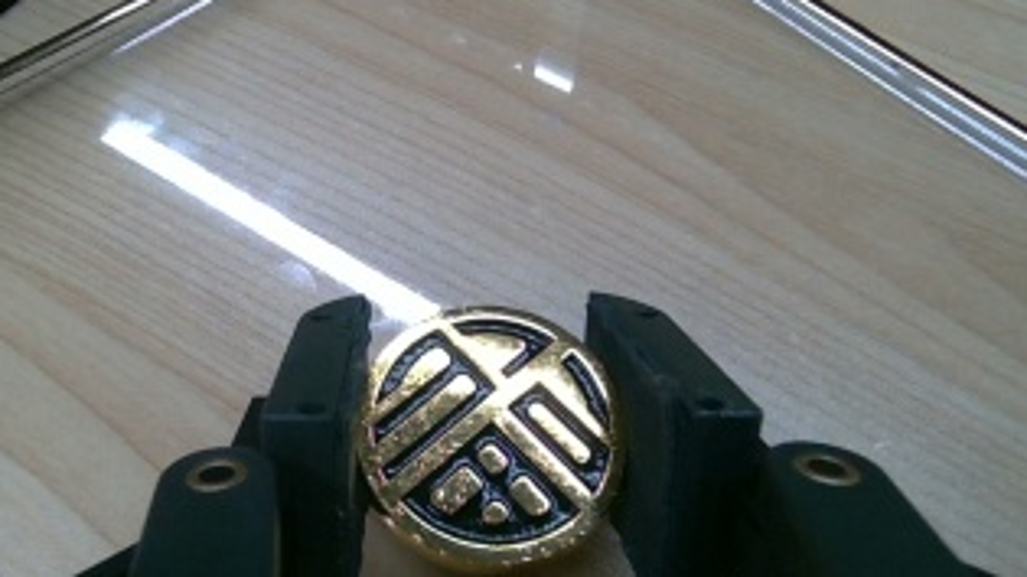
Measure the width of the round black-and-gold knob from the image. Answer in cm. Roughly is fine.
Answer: around 3 centimeters
